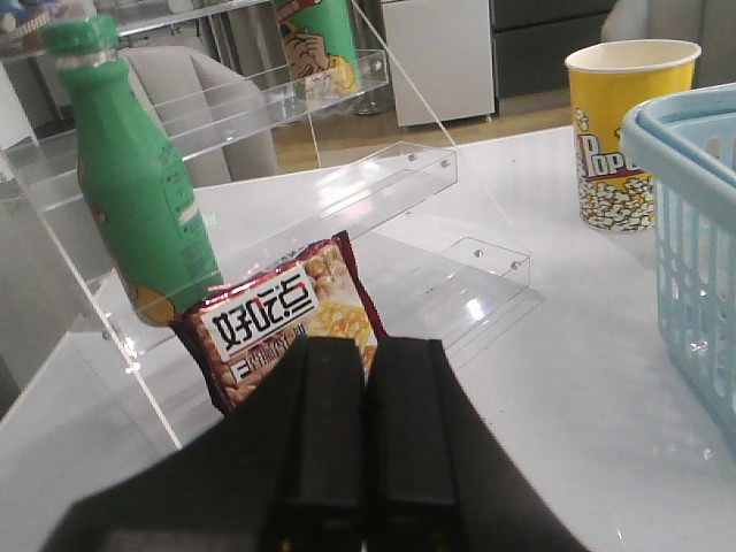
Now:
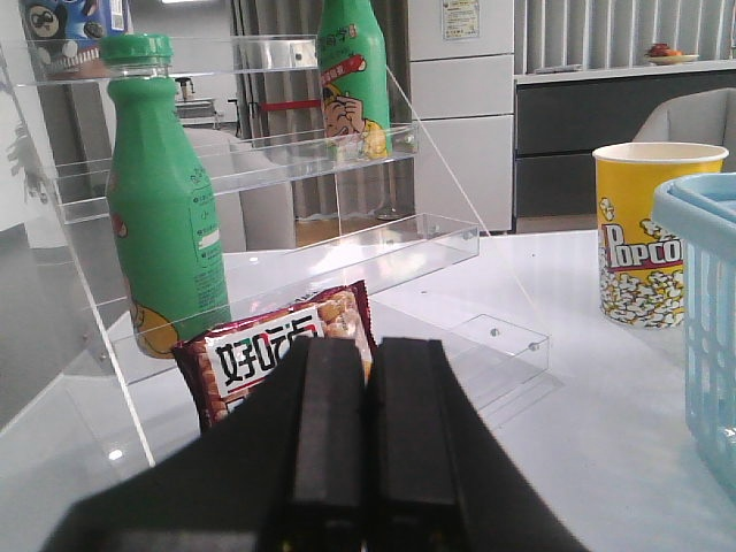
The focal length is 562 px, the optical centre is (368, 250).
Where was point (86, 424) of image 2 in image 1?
[102, 383]
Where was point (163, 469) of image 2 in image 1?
on the gripper
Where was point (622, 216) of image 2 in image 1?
[597, 126]
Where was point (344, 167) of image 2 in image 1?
[315, 106]
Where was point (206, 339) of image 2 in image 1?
[201, 311]
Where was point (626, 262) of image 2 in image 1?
[602, 171]
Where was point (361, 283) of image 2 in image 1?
[344, 234]
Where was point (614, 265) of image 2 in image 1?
[591, 174]
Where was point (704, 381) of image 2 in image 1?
[673, 294]
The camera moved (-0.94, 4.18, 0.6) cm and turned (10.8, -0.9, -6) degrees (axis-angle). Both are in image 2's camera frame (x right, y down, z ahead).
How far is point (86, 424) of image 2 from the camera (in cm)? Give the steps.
In image 1: (102, 383)
Lens distortion: small
With the camera's turn undone = (102, 383) rotated by (-10.8, 0.9, 6) degrees = (78, 469)
Disparity in y = 469 - 424 = 45 px
Pixels from centre = 469 - 250 = 219 px
Depth = (focal length * move down - pixels from centre * move ahead) / disparity = (562 * 4.18 - 219 * 0.6) / 45 = (2349.16 - 131.4) / 45 = 2217.76 / 45 = 49.3 cm
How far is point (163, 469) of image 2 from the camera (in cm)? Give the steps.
In image 1: it moves with the camera, so can't triangulate
Depth: about 6.9 cm
